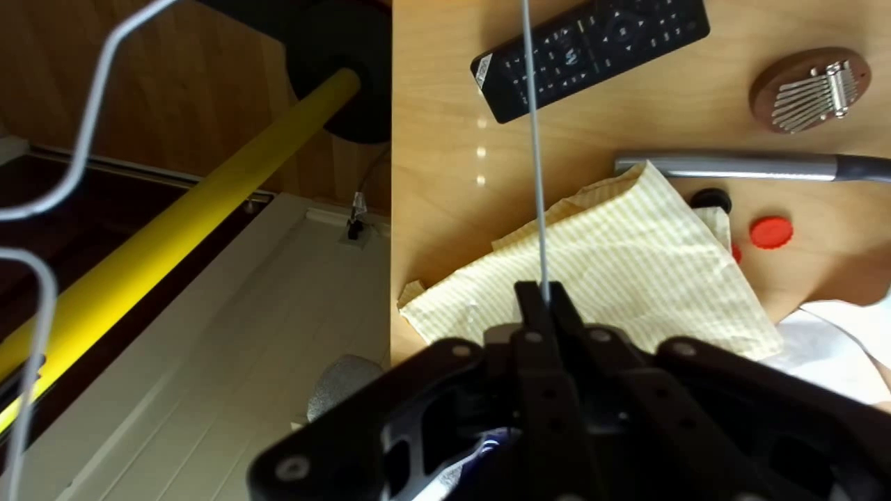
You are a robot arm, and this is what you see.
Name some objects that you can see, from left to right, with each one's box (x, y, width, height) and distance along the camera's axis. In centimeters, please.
yellow pole: [0, 69, 360, 329]; 58.6 cm
yellow striped cloth: [398, 163, 384, 197]; 46.9 cm
black remote control: [471, 0, 239, 123]; 36.6 cm
black bottle cap: [690, 188, 42, 26]; 44.1 cm
red bottle cap: [750, 216, 44, 34]; 46.2 cm

